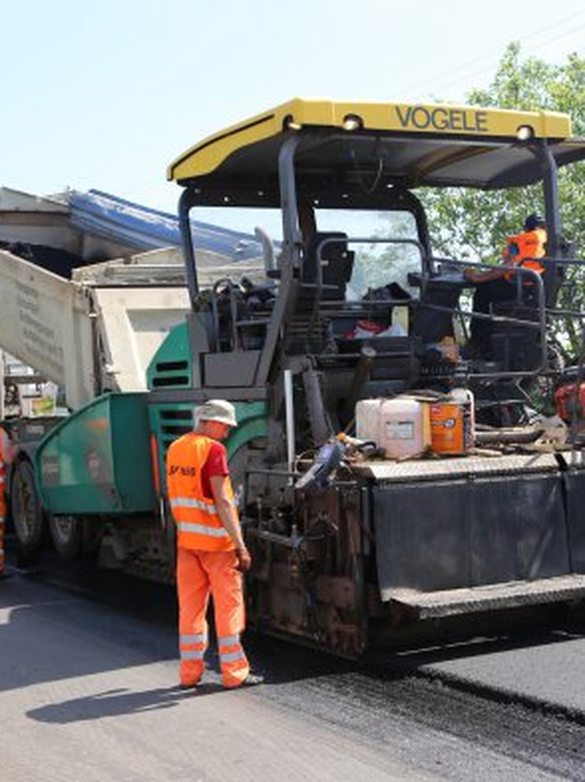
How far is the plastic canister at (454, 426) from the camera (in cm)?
625.0
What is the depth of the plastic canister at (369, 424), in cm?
628.9
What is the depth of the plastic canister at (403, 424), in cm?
618.0
